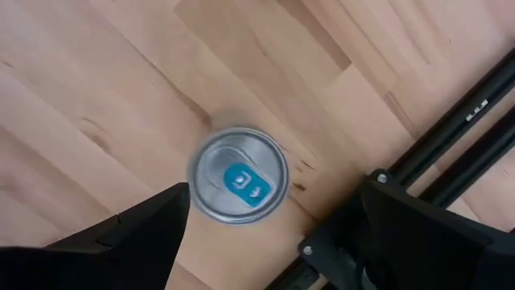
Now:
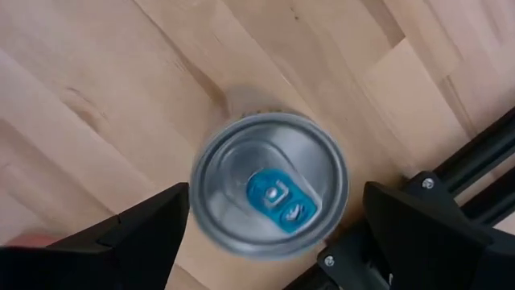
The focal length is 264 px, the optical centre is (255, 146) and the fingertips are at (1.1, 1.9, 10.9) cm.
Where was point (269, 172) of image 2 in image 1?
[237, 166]
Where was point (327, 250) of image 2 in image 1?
[305, 241]
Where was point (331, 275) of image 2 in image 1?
[310, 262]
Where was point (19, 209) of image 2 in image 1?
[40, 220]
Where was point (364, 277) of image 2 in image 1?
[339, 262]
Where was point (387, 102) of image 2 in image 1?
[343, 115]
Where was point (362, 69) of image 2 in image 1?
[320, 90]
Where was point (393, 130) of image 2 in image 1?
[351, 137]
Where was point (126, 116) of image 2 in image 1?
[130, 137]
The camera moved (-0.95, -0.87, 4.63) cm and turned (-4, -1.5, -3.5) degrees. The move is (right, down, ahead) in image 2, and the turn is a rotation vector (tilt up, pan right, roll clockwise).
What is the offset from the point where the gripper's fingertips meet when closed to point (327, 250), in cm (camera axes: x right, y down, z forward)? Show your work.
In image 1: (305, 241)
Lens distortion: small
Without the rotation = (305, 241) rotated by (4, 1.5, 3.5) degrees = (306, 224)
Parallax in y = 224 − 250 = -26 px
Pixels from centre = 224 − 146 = 78 px
Depth = (focal length × move down − pixels from centre × move ahead) ÷ parallax = (264 × (-0.87) − 78 × 4.63) ÷ (-26) = (-229.68 − 361.14) ÷ (-26) = -590.82 ÷ (-26) = 22.7 cm
Right of the camera = (x − centre x) × depth ÷ focal length = (327 − 255) × 22.7 ÷ 264 = 6.2 cm
Down from the camera = (y − centre y) × depth ÷ focal length = (250 − 146) × 22.7 ÷ 264 = 8.9 cm
From the fingertips = (right, down, depth) − fingertips = (6.2, 8.9, 22.7) − (1.1, 1.9, 10.9) = (5.1, 7.0, 11.8) cm
If I closed now, would that point be between the fingertips? no
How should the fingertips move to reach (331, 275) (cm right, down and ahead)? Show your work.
In image 1: (310, 262)
Lens distortion: small
Without the rotation = (310, 262) rotated by (4, 1.5, 3.5) degrees = (309, 244)
Parallax in y = 244 − 275 = -31 px
Pixels from centre = 244 − 146 = 98 px
Depth = (focal length × move down − pixels from centre × move ahead) ÷ parallax = (264 × (-0.87) − 98 × 4.63) ÷ (-31) = (-229.68 − 453.74) ÷ (-31) = -683.42 ÷ (-31) = 22.0 cm
Right of the camera = (x − centre x) × depth ÷ focal length = (331 − 255) × 22.0 ÷ 264 = 6.3 cm
Down from the camera = (y − centre y) × depth ÷ focal length = (275 − 146) × 22.0 ÷ 264 = 10.8 cm
From the fingertips = (right, down, depth) − fingertips = (6.3, 10.8, 22.0) − (1.1, 1.9, 10.9) = (5.2, 8.9, 11.1) cm
If I closed now, would that point be between the fingertips? no
